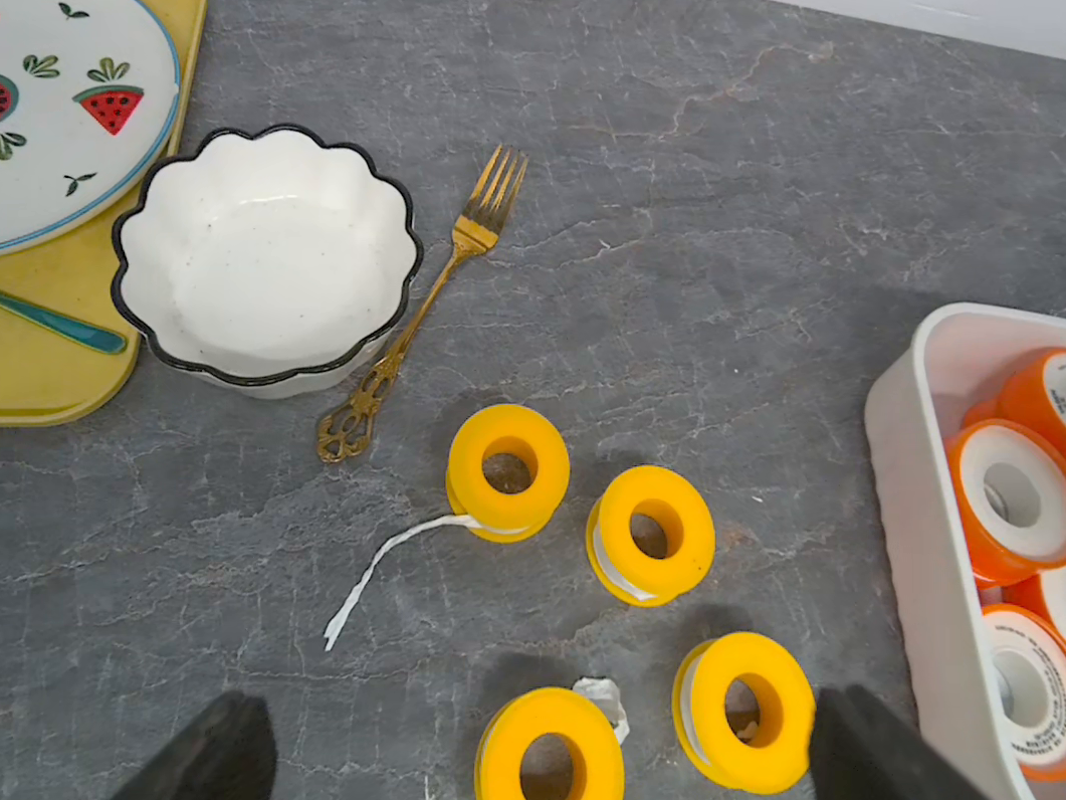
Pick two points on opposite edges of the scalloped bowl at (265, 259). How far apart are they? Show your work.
True span ≈ 13.3 cm
Edges: (222, 384), (307, 130)
Apparent span = √((307 − 222)² + (384 − 130)²) = 268 px
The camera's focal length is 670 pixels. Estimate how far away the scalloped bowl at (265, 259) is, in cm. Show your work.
Distance from the camera = focal length × true span / apparent span = 670 × 13.3 / 268 = 33.2 cm
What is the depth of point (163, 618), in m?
0.287
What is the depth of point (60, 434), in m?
0.313
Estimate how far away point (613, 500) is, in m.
0.322
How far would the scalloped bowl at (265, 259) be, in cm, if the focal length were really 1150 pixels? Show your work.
Distance from the camera = focal length × true span / apparent span = 1150 × 13.3 / 268 = 57.1 cm
